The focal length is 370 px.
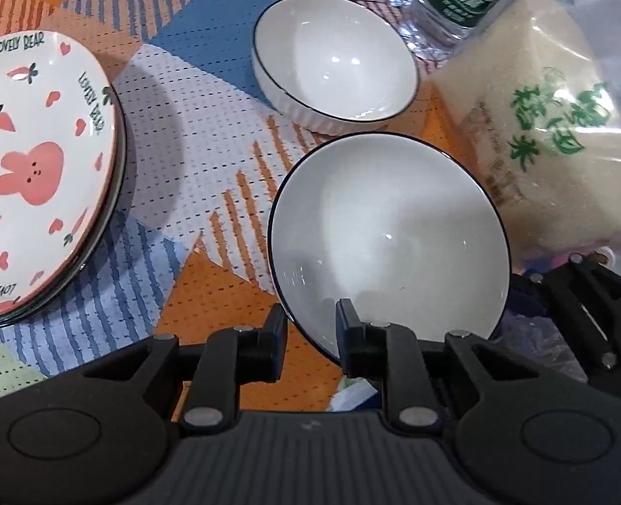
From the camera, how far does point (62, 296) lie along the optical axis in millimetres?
192

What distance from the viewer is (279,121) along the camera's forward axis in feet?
0.857

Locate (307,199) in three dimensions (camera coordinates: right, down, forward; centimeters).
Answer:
(-0.1, -2.4, 16.7)

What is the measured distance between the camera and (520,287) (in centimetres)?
16.4

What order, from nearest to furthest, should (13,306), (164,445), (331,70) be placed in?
(164,445)
(13,306)
(331,70)

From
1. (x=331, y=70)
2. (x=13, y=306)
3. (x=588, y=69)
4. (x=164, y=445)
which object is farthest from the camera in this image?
(x=331, y=70)

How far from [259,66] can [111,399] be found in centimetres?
19.8

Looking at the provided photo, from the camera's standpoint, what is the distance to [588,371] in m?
0.122

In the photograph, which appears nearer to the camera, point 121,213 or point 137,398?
point 137,398

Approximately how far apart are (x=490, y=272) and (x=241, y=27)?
27.3 centimetres

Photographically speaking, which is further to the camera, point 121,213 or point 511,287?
point 121,213

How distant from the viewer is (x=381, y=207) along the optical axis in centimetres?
18.4

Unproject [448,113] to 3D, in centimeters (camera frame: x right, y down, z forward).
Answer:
(12.3, -12.2, 29.3)

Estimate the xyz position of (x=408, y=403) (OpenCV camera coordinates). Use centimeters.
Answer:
(1.9, 3.0, 6.5)

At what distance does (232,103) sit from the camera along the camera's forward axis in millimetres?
253

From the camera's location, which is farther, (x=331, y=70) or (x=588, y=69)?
(x=331, y=70)

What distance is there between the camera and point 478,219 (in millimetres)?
170

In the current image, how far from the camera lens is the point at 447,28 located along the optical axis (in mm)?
270

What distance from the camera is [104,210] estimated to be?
0.179 metres

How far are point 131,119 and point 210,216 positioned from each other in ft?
0.313

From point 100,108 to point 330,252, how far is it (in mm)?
160

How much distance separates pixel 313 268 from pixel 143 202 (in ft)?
0.421

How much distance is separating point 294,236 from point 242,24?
224 mm
